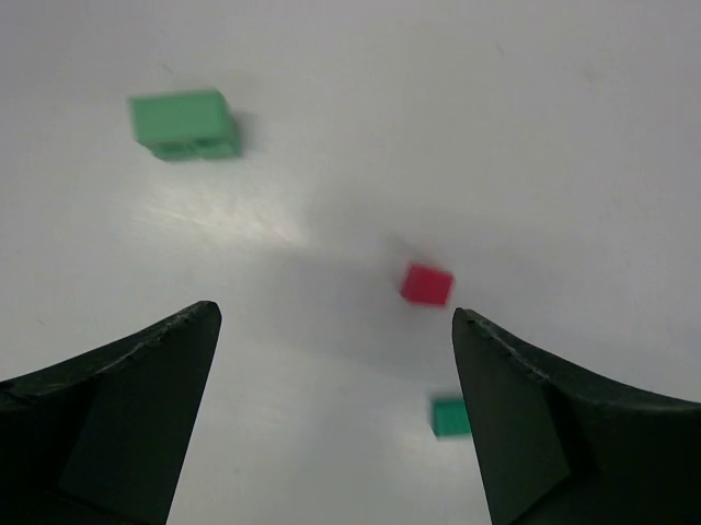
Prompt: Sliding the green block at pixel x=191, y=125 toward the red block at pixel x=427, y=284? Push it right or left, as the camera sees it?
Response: right

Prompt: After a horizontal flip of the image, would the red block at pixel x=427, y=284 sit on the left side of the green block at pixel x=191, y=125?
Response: yes

